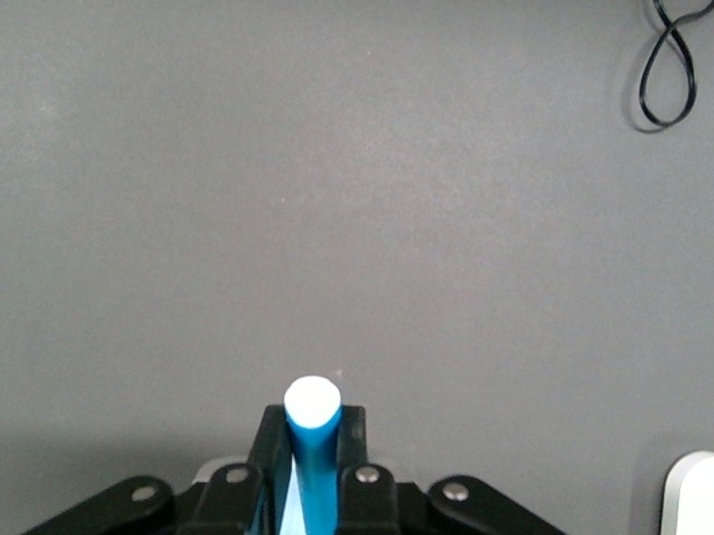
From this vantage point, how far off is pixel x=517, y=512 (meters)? 0.106 m
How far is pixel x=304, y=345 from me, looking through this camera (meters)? 0.333 m
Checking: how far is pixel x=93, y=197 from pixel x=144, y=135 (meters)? 0.051 m
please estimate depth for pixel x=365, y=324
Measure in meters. 0.338 m
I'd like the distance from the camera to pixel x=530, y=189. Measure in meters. 0.355 m
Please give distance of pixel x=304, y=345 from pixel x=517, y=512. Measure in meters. 0.236 m
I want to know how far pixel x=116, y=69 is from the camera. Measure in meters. 0.329 m
